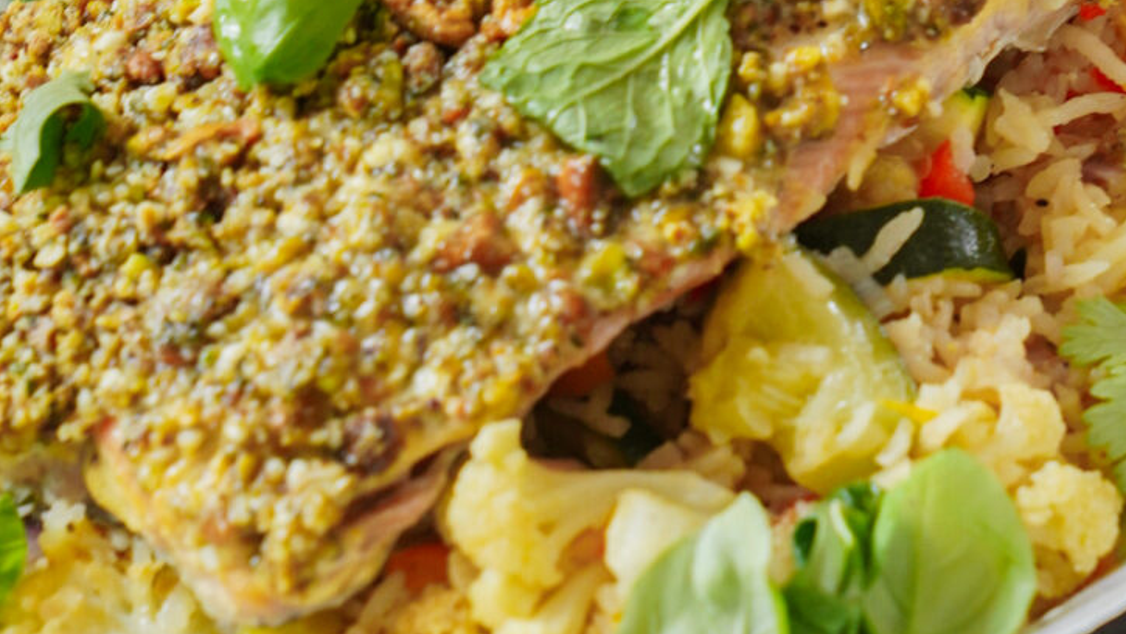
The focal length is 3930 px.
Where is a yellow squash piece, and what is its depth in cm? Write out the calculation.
Location: (800, 372)
Edge pixels: (730, 274), (868, 470)
Size in the image = sqrt((868 - 730)**2 + (470 - 274)**2) = 240 px
Real size ~ 3.3 cm
Distance from the camera = focal length * real size / size in the image = 3930 * 3.3 / 240 = 54.0 cm
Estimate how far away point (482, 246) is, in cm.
52.3
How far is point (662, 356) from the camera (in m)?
0.56
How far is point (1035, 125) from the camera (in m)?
0.57
